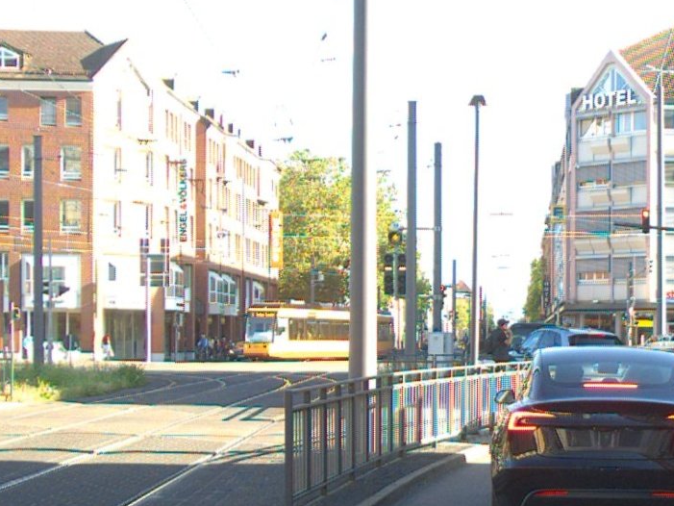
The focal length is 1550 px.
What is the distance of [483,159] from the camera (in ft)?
73.3

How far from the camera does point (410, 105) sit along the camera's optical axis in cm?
3551

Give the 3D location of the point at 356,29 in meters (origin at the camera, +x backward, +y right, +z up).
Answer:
(-19.27, 0.25, 2.59)

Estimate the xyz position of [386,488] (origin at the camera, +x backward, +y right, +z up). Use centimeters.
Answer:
(-1451, 46, -209)

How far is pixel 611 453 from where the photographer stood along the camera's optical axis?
436 inches

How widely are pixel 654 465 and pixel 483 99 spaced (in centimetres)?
1170

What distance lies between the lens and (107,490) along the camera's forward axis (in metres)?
14.9

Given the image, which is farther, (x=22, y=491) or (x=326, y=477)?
(x=22, y=491)

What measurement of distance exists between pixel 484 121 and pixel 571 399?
1139 cm

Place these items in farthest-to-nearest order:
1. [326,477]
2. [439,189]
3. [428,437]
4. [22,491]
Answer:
[439,189] → [428,437] → [22,491] → [326,477]

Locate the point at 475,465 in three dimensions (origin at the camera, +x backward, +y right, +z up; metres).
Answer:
(-18.40, 1.63, -2.40)

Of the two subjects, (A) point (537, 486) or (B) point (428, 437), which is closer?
(A) point (537, 486)

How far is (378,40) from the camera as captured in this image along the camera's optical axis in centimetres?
1926

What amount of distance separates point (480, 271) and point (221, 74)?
22.2ft

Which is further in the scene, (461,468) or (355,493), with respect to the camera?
(461,468)

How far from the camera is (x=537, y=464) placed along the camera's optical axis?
11.1m

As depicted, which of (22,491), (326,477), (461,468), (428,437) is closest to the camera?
(326,477)

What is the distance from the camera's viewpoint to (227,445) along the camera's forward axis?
20649 millimetres

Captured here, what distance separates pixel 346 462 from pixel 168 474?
2.83 meters

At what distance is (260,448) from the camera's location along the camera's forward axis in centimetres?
1973

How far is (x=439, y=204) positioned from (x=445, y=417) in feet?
76.9

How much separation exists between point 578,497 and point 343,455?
13.2 ft

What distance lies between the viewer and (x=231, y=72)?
26.7 m
